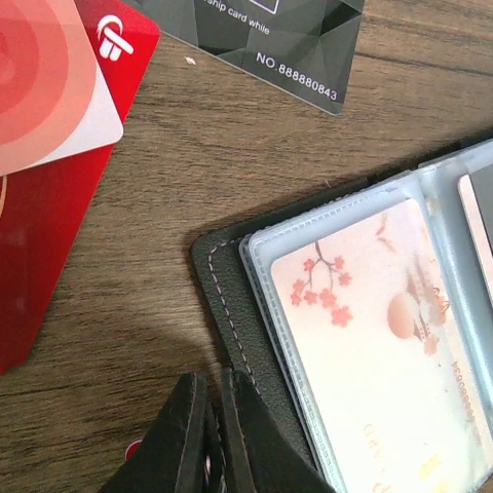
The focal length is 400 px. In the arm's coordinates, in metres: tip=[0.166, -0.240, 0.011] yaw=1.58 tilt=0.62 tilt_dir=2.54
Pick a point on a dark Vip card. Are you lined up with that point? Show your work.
Dark Vip card: at (293, 43)
Spot straight below the gripper: (208, 392)
Offset right in the picture ~ 0.027 m
Offset up in the picture ~ 0.094 m
Picture right, in the arm's axes = (cos(yaw), sin(yaw)) = (cos(1.58), sin(1.58)) = (-0.009, 1.000)
Picture up, in the arm's axes = (-sin(yaw), cos(yaw)) = (-1.000, -0.009)
Move = offset right * picture right + offset up * picture up = 0.027 * (-0.009, 1.000) + 0.094 * (-1.000, -0.009) = (-0.094, 0.026) m
Goal = tip + move = (0.166, -0.240) + (-0.094, 0.026) = (0.072, -0.214) m
Distance to move = sqrt((-0.094)**2 + 0.026**2) = 0.098 m
Lined up (within 0.02 m)? 0.098 >= 0.02, so no
